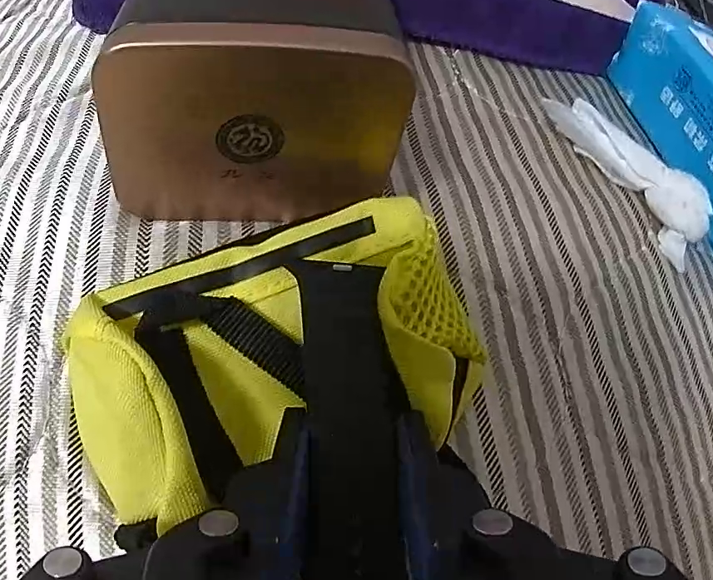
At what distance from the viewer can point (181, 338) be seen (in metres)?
0.120

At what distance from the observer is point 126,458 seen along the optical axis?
9.8 cm

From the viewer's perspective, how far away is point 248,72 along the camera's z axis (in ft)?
0.360

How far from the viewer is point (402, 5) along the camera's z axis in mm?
211

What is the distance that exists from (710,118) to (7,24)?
0.350 meters

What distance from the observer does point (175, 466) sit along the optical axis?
0.093m

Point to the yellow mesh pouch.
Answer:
(160, 384)

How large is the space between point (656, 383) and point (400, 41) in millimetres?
140

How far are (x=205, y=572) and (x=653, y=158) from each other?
0.225m

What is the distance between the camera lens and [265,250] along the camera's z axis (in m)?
0.130

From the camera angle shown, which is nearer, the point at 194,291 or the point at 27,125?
the point at 194,291

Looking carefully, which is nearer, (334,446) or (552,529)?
(334,446)

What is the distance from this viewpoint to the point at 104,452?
3.95 inches

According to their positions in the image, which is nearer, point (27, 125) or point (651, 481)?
point (651, 481)

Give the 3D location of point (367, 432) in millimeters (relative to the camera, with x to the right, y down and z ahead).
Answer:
(2, 29, 102)

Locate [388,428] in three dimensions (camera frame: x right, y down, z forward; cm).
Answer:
(0.7, 2.9, 10.3)

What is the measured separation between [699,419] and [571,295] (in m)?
0.069

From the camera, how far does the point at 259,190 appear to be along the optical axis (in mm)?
144
